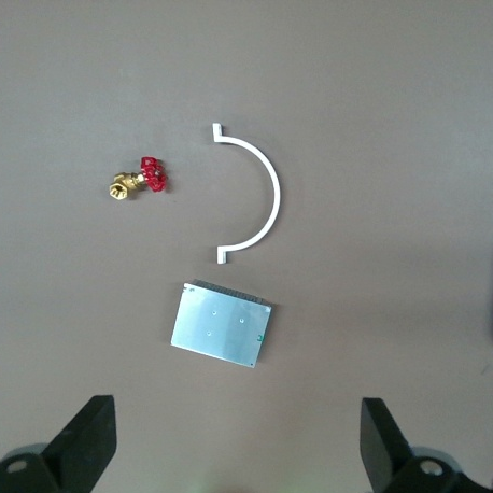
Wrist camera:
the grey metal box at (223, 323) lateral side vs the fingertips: left
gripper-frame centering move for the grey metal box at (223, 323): left: 5.0 cm; down: 6.5 cm
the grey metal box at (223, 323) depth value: 60.9 cm
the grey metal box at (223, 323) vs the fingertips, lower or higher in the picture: higher
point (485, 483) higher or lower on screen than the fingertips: lower
